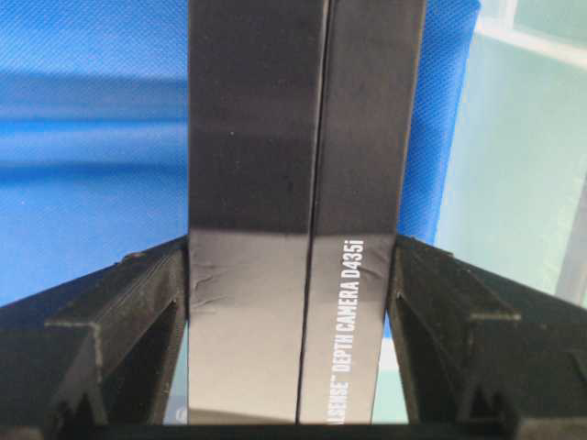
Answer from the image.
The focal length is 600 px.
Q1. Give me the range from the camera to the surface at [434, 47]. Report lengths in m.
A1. About 0.207 m.

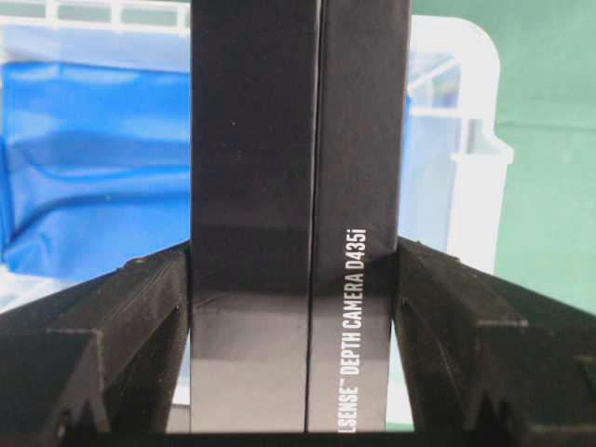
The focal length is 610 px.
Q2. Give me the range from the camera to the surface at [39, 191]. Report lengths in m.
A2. About 0.432 m.

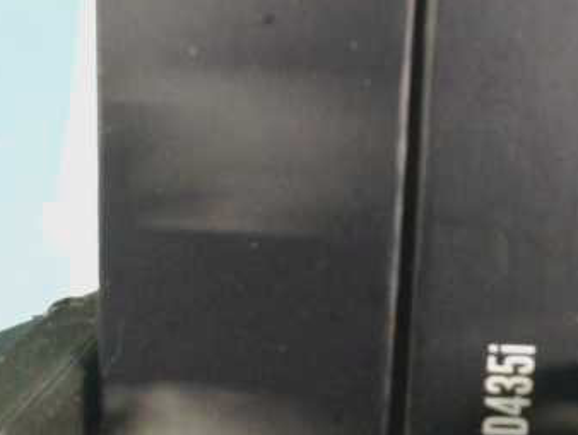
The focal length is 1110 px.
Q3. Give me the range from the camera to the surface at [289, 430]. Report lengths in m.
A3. About 0.114 m.

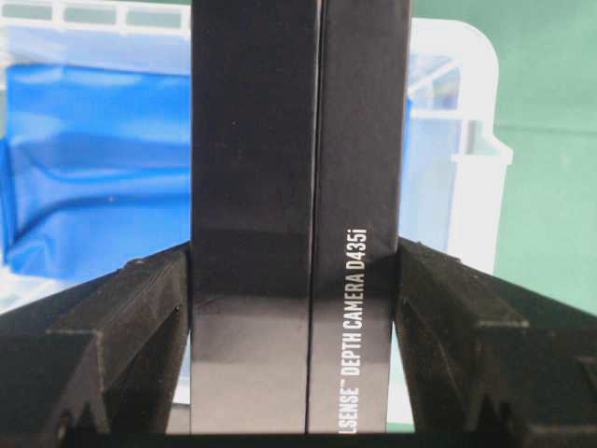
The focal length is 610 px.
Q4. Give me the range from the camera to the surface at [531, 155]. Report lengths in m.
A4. About 0.435 m.

